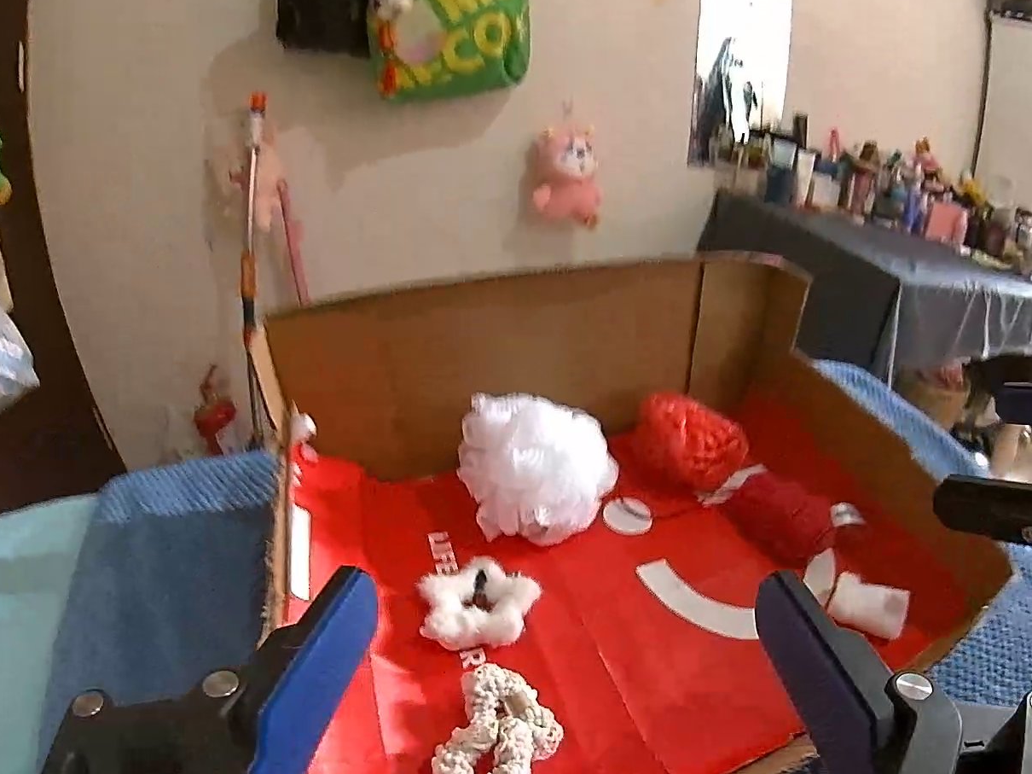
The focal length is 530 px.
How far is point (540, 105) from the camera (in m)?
1.046
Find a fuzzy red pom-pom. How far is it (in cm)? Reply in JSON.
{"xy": [693, 446], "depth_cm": 32.7}
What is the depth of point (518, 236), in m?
1.228
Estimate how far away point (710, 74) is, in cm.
108.4
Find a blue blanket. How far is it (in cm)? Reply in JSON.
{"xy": [167, 589], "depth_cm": 25.4}
